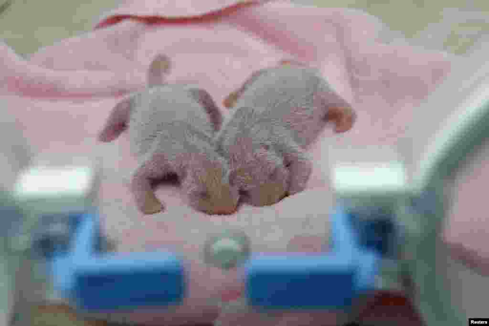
**Can you tell how far the pink hairless cub @ (174,143) is from the camera?
Options: 224.9 centimetres | 157.9 centimetres | 77.9 centimetres | 110.9 centimetres**
77.9 centimetres

